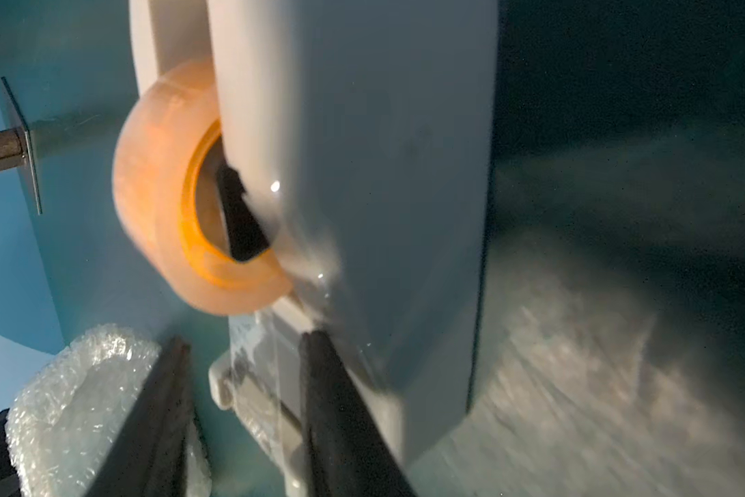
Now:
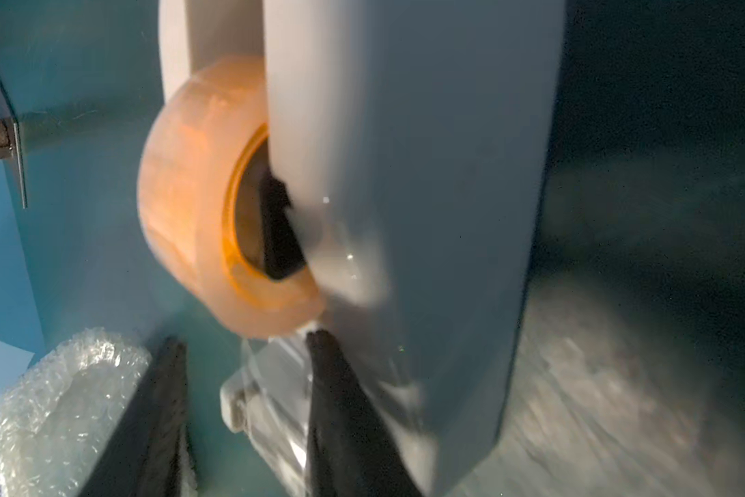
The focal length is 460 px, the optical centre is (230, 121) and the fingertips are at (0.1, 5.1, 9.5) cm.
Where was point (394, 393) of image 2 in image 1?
[355, 362]
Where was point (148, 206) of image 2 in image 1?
[120, 198]
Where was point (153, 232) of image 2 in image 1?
[128, 223]
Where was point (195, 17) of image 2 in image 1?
[159, 24]
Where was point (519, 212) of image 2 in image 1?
[470, 192]
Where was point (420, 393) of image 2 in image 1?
[380, 355]
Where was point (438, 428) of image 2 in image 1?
[401, 388]
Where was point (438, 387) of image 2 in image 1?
[396, 349]
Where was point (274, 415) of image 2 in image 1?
[259, 392]
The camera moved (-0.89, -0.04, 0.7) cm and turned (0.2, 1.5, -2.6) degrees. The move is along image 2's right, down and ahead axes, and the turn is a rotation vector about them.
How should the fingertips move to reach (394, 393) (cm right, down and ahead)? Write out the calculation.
Match in image 1: (355, 362)
Lens distortion: small
With the camera's turn undone = (355, 362) rotated by (-0.2, -1.5, 2.6) degrees = (331, 368)
Parallax in x = 331 - 394 = -63 px
Pixels from centre = 331 - 230 = 101 px
Depth = (focal length × move right - pixels from centre × move ahead) / parallax = (460 × (-0.89) - 101 × 0.7) / (-63) = (-409.4 - 70.7) / (-63) = -480.1 / (-63) = 7.6 cm
Right of the camera ≈ 2.7 cm
Down from the camera ≈ 4.2 cm
From the fingertips = (right, down, depth) - fingertips = (2.7, 4.2, 7.6) - (0.1, 5.1, 9.5) = (2.6, -0.9, -1.9) cm
Between the fingers? maybe
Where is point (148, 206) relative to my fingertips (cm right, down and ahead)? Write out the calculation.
Match in image 1: (120, 198)
Lens distortion: small
With the camera's turn undone = (120, 198) rotated by (-0.2, -1.5, 2.6) degrees = (104, 195)
Parallax in x = 104 - 148 = -44 px
Pixels from centre = 104 - 230 = -126 px
Depth = (focal length × move right - pixels from centre × move ahead) / parallax = (460 × (-0.89) - (-126) × 0.7) / (-44) = (-409.4 - (-88.2)) / (-44) = -321.2 / (-44) = 7.3 cm
Right of the camera = (x - centre x) × depth / focal length = (148 - 230) × 7.3 / 460 = -1.3 cm
Down from the camera = (y - centre y) × depth / focal length = (206 - 121) × 7.3 / 460 = 1.3 cm
From the fingertips = (right, down, depth) - fingertips = (-1.3, 1.3, 7.3) - (0.1, 5.1, 9.5) = (-1.4, -3.8, -2.2) cm
Between the fingers? no
